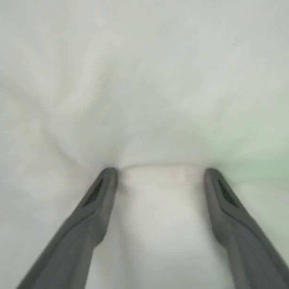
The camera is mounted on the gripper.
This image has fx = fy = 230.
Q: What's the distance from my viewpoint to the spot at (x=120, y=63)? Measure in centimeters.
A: 9.9 cm
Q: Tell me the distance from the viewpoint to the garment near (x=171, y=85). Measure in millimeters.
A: 97 mm
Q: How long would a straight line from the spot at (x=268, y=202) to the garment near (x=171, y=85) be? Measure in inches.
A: 2.6 in
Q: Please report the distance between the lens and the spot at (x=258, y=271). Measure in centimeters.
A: 6.0 cm
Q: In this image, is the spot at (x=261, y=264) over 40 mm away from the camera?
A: yes
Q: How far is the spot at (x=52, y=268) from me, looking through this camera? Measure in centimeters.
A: 6.4 cm
